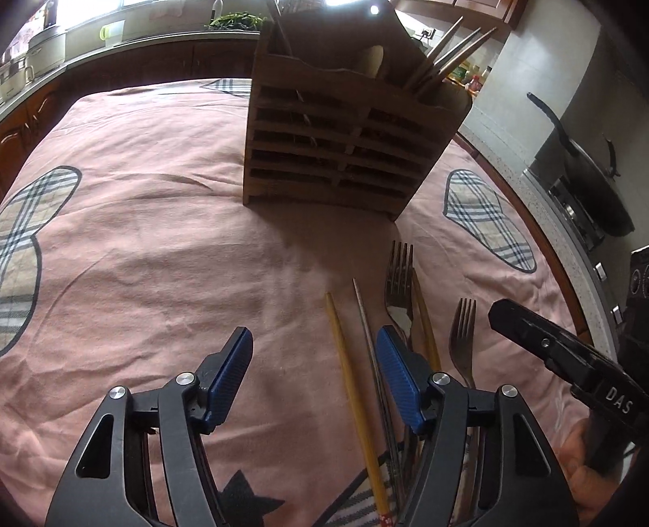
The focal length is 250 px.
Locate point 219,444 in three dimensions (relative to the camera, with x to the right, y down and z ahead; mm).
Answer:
(-45, 86, 92)

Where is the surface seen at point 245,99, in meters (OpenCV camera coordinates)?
(-0.099, -0.246, 0.302)

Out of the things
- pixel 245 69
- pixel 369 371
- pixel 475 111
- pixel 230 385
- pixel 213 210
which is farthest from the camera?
pixel 245 69

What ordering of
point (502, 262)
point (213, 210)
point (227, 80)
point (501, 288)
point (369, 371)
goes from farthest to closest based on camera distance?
point (227, 80) → point (502, 262) → point (501, 288) → point (213, 210) → point (369, 371)

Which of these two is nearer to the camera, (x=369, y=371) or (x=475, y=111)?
(x=369, y=371)

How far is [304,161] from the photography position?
16.4 cm

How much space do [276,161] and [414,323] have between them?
0.148m

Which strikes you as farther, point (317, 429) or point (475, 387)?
point (475, 387)

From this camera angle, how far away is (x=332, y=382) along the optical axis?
126 millimetres

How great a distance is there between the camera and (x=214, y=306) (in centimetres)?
13.3

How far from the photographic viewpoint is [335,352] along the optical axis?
0.450 feet

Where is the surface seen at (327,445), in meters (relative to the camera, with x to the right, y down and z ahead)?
(0.008, 0.093, 0.106)

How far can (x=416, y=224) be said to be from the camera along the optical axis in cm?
22.9

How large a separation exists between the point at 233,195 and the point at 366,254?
0.372 feet

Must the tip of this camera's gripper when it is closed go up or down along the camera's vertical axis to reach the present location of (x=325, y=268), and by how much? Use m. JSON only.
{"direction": "up", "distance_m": 0.033}

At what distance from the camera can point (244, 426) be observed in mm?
102

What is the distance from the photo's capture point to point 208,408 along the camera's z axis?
0.065m

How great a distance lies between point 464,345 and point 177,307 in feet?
0.657

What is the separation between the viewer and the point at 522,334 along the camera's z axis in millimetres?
93

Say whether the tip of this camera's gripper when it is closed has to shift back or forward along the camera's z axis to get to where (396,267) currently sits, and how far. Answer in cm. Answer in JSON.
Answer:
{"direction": "forward", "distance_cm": 5.6}

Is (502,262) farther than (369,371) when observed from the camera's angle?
Yes

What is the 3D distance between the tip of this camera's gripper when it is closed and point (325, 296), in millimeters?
31

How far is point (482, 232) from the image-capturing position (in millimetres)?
263

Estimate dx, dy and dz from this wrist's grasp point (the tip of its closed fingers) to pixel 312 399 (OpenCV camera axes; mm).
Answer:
(1, 35, -11)

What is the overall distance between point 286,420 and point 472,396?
8.8cm

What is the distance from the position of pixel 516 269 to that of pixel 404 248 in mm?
184

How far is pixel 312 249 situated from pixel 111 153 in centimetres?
23.7
